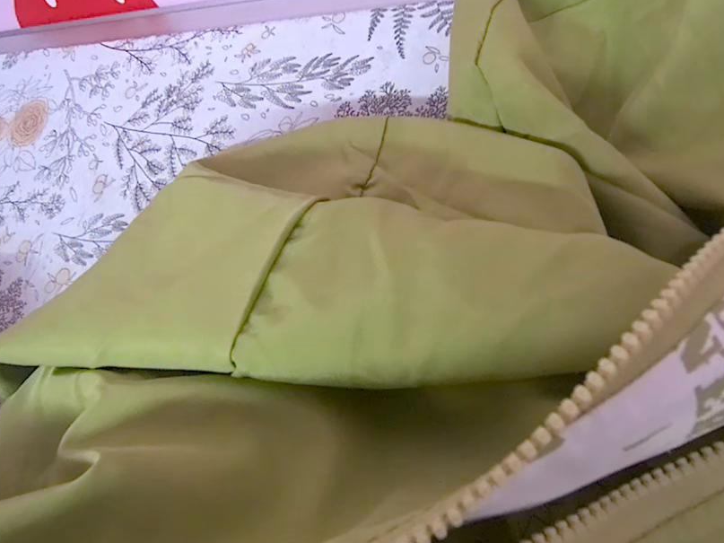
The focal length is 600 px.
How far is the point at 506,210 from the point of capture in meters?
0.218

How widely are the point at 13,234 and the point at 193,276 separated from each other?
279 mm

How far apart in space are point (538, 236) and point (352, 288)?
0.060 m

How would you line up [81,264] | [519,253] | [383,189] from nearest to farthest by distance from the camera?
[519,253]
[383,189]
[81,264]

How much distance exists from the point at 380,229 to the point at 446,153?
58 mm

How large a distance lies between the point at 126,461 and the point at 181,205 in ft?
0.351

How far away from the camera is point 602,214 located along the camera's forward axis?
0.726 ft

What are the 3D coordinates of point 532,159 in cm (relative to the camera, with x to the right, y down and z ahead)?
(6.3, -3.9, 22.5)

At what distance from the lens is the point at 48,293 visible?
39.1cm

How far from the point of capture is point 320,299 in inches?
7.38

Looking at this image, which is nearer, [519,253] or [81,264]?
[519,253]

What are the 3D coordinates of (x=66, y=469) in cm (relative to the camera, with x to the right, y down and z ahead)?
(-9.2, 5.8, 18.8)

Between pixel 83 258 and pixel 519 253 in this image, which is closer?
pixel 519 253

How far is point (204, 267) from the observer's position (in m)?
0.219

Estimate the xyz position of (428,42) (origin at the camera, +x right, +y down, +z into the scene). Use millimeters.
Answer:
(38, -121, 344)

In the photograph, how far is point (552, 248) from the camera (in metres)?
0.184

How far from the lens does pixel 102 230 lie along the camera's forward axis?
393 millimetres

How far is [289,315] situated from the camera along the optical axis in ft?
0.620

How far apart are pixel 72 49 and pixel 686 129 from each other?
441 millimetres

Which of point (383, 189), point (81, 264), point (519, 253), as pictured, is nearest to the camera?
point (519, 253)

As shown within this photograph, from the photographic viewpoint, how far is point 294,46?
0.382 metres

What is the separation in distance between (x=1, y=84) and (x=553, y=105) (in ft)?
1.502
